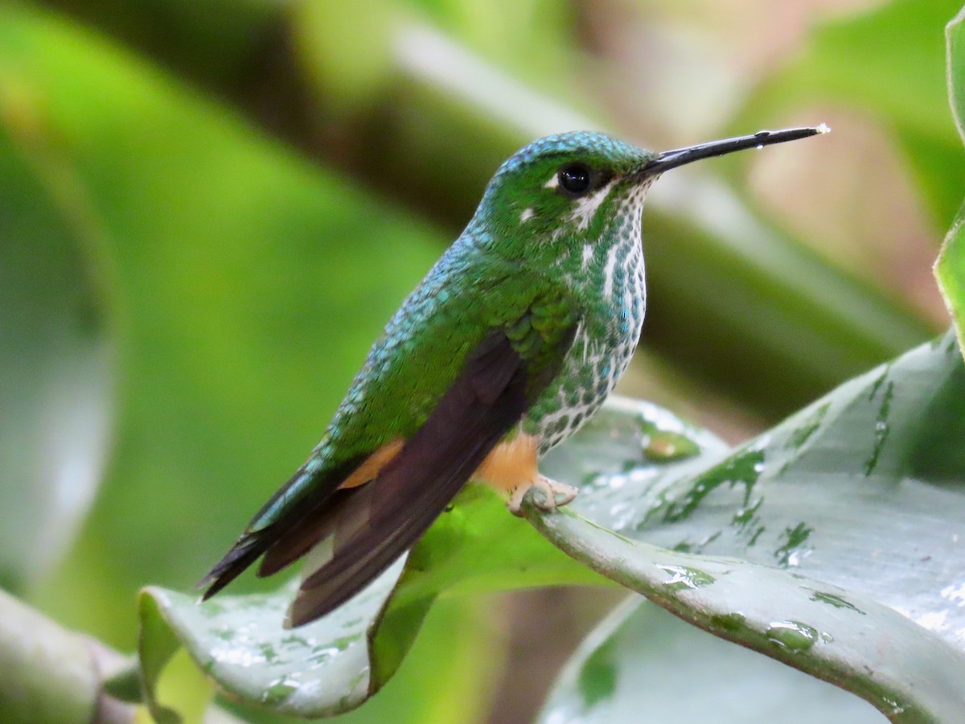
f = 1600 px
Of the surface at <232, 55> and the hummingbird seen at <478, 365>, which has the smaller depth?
That's the hummingbird seen at <478, 365>.
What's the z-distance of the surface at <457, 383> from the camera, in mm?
Depth: 150 millimetres.
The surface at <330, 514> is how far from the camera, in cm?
Roughly 15.1 centimetres.
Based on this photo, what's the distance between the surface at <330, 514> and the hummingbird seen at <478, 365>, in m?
Just about 0.020 metres.
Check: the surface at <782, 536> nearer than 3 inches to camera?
No
